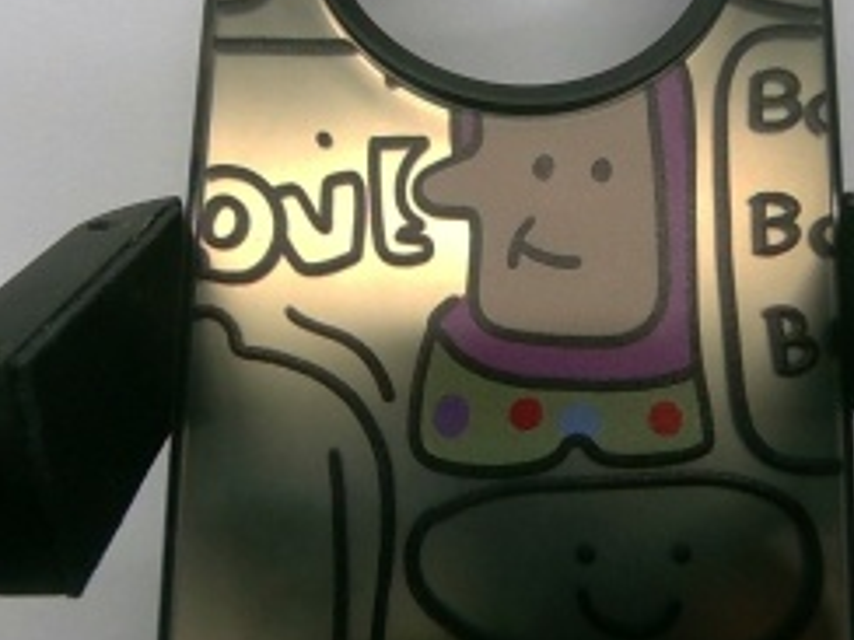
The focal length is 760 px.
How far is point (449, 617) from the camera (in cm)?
7.7
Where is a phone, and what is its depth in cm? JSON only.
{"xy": [512, 452], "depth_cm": 7.9}
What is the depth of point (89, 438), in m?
0.067
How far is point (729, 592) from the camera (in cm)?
7.7
